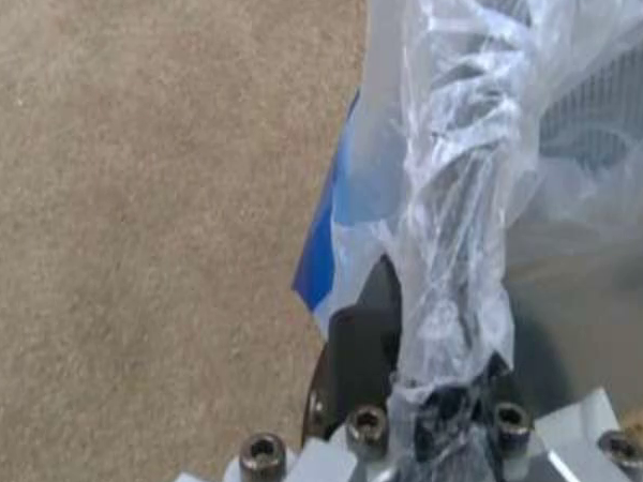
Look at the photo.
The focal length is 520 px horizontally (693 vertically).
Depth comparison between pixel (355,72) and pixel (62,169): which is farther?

pixel (355,72)

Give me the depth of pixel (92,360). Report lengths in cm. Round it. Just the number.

40

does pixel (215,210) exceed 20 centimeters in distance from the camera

Yes.

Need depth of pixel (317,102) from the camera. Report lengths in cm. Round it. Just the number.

52

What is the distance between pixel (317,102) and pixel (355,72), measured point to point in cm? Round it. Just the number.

5

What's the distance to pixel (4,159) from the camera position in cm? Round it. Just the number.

45

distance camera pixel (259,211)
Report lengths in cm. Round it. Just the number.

46

